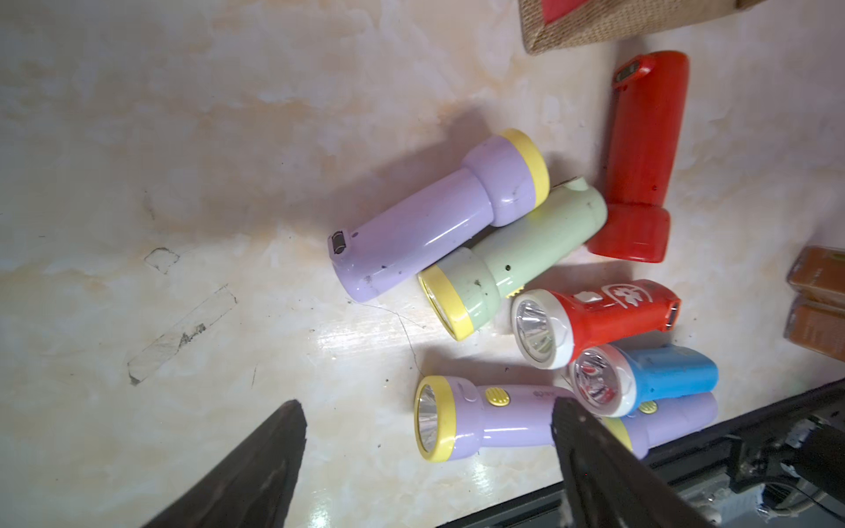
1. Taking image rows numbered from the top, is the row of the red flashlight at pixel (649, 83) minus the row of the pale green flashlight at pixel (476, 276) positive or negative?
negative
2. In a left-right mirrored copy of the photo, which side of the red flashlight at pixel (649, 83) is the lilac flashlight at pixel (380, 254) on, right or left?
right
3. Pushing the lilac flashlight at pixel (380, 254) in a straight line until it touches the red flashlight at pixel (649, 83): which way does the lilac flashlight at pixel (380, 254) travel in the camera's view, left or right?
right
